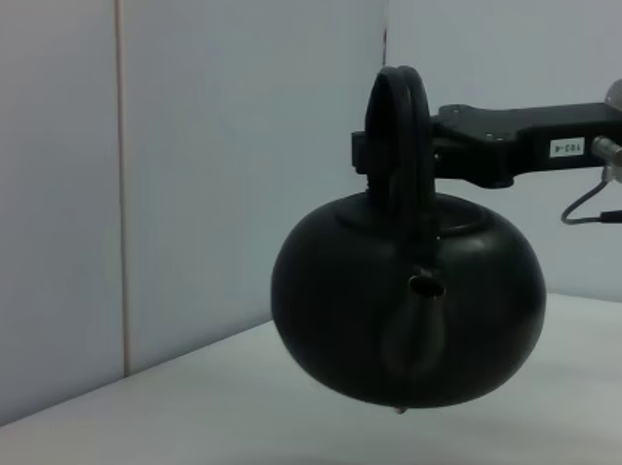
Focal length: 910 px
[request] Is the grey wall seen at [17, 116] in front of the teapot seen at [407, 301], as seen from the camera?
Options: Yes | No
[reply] No
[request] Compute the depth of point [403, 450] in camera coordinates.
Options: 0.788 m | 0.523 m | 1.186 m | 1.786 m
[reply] 0.523 m
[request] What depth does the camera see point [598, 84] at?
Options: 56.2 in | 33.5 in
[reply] 33.5 in
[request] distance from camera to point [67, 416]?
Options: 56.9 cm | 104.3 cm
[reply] 56.9 cm
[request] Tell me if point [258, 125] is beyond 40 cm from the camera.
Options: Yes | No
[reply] Yes
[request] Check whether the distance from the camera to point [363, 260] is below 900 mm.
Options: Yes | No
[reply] Yes
